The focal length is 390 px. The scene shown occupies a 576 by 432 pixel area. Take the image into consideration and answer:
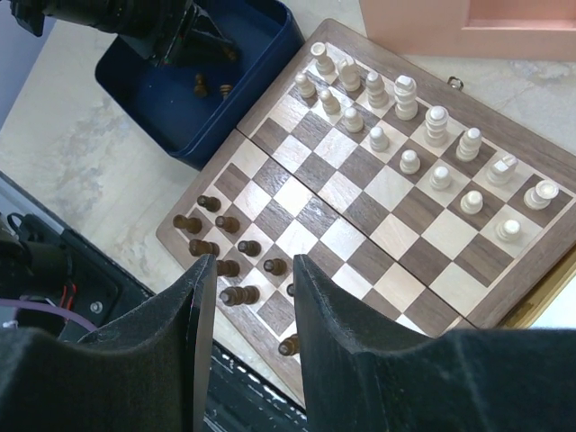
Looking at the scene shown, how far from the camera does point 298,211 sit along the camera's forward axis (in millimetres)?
364

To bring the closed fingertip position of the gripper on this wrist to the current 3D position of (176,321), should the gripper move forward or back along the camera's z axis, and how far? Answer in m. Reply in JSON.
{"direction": "back", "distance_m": 0.067}

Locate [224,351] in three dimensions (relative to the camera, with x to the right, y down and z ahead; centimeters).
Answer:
(-6.5, 13.7, 39.0)

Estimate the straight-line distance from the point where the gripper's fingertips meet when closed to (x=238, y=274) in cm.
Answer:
22.9

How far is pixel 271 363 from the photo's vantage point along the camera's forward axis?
347mm

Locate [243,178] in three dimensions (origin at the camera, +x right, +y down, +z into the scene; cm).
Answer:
(-4.5, -3.7, 38.9)

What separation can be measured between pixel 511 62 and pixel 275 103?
0.211 meters

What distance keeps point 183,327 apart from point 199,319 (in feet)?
0.040

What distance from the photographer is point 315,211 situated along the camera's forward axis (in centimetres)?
35.9

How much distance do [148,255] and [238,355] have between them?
0.157 metres

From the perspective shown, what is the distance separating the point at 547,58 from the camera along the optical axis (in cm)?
34.2

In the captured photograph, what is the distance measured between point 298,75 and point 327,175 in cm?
11.0

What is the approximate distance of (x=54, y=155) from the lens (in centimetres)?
52.2

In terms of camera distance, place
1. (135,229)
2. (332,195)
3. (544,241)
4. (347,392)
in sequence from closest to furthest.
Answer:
(347,392) < (544,241) < (332,195) < (135,229)

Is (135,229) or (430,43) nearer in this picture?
(430,43)

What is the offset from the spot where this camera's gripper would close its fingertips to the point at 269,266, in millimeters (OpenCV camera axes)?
(-3, 26, 189)

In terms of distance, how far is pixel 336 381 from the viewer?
68mm

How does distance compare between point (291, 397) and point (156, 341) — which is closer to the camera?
point (156, 341)

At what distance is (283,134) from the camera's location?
38.3 centimetres

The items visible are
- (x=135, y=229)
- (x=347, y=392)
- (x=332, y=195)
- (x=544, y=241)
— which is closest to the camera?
(x=347, y=392)

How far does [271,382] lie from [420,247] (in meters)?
0.186

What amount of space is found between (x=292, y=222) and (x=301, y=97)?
12.3 cm

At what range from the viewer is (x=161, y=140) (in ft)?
1.476

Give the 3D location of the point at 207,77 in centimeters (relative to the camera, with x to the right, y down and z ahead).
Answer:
(-9.5, -16.2, 45.5)

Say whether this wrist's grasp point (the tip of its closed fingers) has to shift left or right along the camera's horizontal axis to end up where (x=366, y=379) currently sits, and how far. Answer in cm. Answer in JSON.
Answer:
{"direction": "right", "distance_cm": 2.3}

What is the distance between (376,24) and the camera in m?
0.352

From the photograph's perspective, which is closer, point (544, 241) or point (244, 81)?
point (544, 241)
